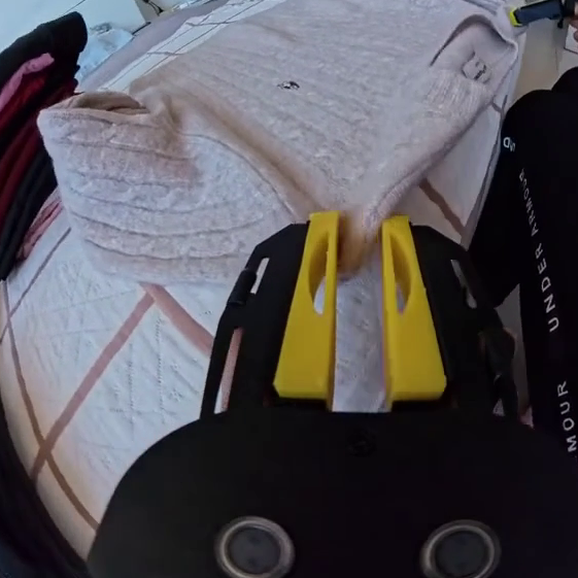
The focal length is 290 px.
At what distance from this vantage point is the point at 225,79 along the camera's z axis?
35.1 cm

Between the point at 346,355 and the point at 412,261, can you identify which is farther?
the point at 346,355

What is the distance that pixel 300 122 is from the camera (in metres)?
0.258

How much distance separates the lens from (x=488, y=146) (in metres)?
0.243

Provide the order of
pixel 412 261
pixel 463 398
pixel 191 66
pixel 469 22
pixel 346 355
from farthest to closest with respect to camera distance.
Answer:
1. pixel 191 66
2. pixel 469 22
3. pixel 346 355
4. pixel 412 261
5. pixel 463 398

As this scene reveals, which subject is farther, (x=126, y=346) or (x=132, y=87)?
(x=132, y=87)

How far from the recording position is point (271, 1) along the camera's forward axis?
2.079ft

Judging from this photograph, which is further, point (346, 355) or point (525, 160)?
point (525, 160)

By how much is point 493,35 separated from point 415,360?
0.524 m

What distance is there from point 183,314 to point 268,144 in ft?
0.561

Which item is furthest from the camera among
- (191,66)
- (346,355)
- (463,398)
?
(191,66)

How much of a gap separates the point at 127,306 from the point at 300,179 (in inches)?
7.41

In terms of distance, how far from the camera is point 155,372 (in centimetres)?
21.3

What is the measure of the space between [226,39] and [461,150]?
0.553 metres

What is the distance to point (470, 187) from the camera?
23.3 cm

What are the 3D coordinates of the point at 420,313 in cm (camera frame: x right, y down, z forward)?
(3.7, 0.8, 7.8)

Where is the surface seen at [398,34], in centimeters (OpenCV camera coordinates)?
(14.7, -36.6, 28.9)

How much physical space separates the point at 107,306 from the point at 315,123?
267 millimetres

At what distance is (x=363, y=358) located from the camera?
179 mm

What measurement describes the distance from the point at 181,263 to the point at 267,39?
17.12 inches

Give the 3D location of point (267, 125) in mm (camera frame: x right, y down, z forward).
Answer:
(-28, -166, 268)

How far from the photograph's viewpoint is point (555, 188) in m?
0.228

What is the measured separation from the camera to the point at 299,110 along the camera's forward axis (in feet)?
0.872
